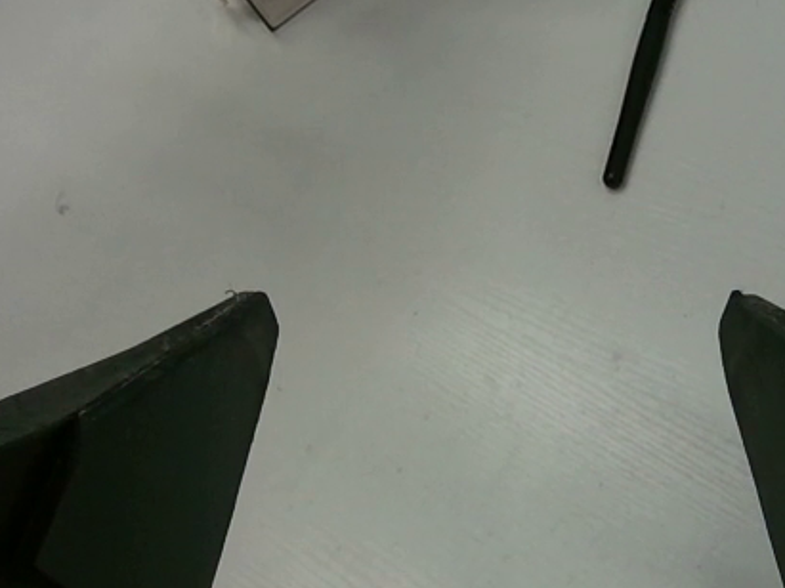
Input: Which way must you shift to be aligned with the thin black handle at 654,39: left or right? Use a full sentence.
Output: The thin black handle at 654,39 lies to the gripper's right.
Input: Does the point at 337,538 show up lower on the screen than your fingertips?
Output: Yes.
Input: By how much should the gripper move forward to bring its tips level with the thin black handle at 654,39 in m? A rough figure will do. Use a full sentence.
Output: Measured along the approach axis, the fingertips are short of the thin black handle at 654,39 by 0.25 metres.
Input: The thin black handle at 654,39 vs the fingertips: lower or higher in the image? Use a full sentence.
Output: The thin black handle at 654,39 is higher in the image.
